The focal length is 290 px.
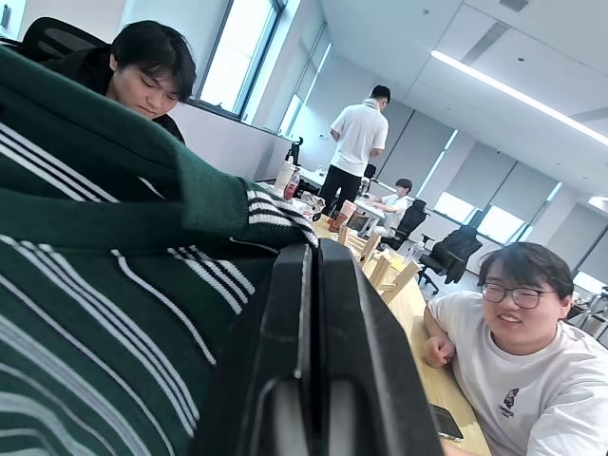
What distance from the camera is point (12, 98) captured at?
0.312 feet

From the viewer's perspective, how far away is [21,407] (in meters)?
0.125

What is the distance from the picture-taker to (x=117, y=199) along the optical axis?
10.6 cm

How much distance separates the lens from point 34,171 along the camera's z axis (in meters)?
0.102

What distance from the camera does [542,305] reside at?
0.608 m

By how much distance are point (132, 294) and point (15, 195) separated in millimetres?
54

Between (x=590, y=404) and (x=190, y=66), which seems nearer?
(x=590, y=404)

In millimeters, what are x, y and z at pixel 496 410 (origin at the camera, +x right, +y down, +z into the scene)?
(444, 387, 666)

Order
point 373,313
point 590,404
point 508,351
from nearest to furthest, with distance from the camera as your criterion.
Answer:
point 373,313 → point 590,404 → point 508,351

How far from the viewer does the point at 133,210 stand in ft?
0.338

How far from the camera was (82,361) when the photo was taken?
0.125 m

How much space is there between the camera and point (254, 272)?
0.321 feet

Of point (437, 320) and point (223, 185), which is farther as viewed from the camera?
point (437, 320)

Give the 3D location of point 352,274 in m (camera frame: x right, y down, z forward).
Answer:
(0.012, 0.008, 0.073)

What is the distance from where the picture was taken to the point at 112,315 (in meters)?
0.122

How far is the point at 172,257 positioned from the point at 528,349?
80.4cm

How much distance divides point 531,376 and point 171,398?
79.4 centimetres

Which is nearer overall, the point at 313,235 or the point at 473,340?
the point at 313,235

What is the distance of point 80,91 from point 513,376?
86.5 cm

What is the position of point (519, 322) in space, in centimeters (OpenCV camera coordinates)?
(47.1, 17.3, 63.3)

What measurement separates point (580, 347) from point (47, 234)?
2.908ft

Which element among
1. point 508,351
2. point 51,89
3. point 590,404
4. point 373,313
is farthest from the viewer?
point 508,351
